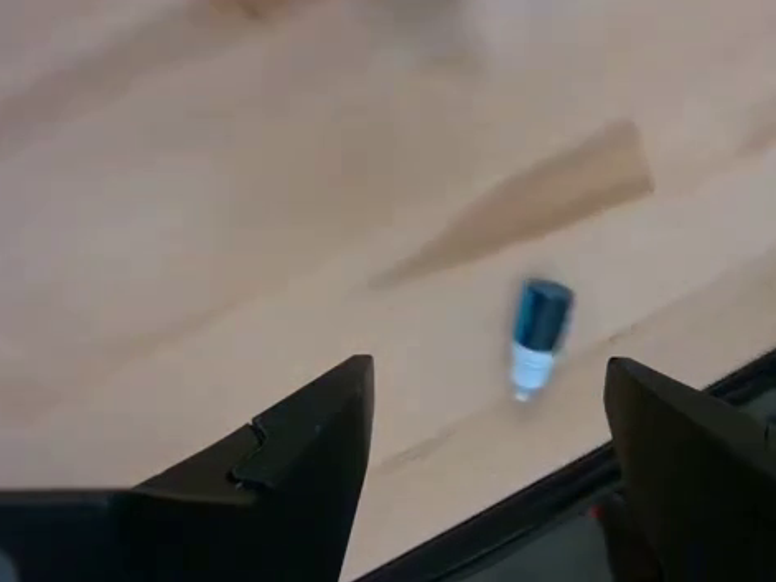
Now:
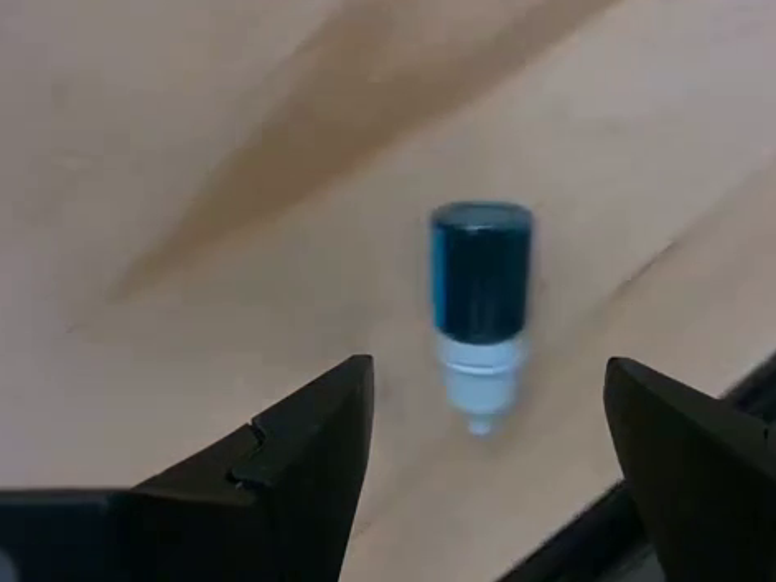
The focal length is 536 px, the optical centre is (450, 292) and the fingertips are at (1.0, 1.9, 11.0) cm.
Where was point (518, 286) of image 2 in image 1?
[558, 326]
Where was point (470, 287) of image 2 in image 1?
[538, 325]
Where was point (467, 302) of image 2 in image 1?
[534, 332]
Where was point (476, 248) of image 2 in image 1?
[545, 306]
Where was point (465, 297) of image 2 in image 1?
[534, 329]
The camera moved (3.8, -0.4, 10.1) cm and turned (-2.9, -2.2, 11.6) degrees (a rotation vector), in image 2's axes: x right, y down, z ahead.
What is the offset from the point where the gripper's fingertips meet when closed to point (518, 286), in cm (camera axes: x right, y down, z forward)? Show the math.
Match in image 1: (558, 326)
Lens distortion: small
Corrected for the turn = (558, 326) rotated by (2.9, 2.2, -11.6) degrees = (581, 275)
Disparity in x = 581 − 518 = 63 px
Pixels from centre = 581 − 450 = 131 px
Depth = (focal length × move right − pixels from centre × move ahead) ÷ disparity = (536 × 3.8 − 131 × 10.1) ÷ 63 = (2036.8 − 1323.1) ÷ 63 = 713.7 ÷ 63 = 11.3 cm
Right of the camera = (x − centre x) × depth ÷ focal length = (518 − 450) × 11.3 ÷ 536 = 1.4 cm
Down from the camera = (y − centre y) × depth ÷ focal length = (286 − 292) × 11.3 ÷ 536 = -0.1 cm
Offset = (right, down, depth) − fingertips = (1.4, -0.1, 11.3) − (1.0, 1.9, 11.0) = (0.4, -2.0, 0.3) cm
Between the fingers? maybe
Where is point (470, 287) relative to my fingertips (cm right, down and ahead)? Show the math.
Match in image 1: (538, 325)
Lens distortion: small
Corrected for the turn = (538, 325) rotated by (2.9, 2.2, -11.6) degrees = (561, 278)
Disparity in x = 561 − 470 = 91 px
Pixels from centre = 561 − 450 = 111 px
Depth = (focal length × move right − pixels from centre × move ahead) ÷ disparity = (536 × 3.8 − 111 × 10.1) ÷ 91 = (2036.8 − 1121.1) ÷ 91 = 915.7 ÷ 91 = 10.1 cm
Right of the camera = (x − centre x) × depth ÷ focal length = (470 − 450) × 10.1 ÷ 536 = 0.4 cm
Down from the camera = (y − centre y) × depth ÷ focal length = (287 − 292) × 10.1 ÷ 536 = -0.1 cm
Offset = (right, down, depth) − fingertips = (0.4, -0.1, 10.1) − (1.0, 1.9, 11.0) = (-0.6, -2.0, -0.9) cm
Between the fingers? no
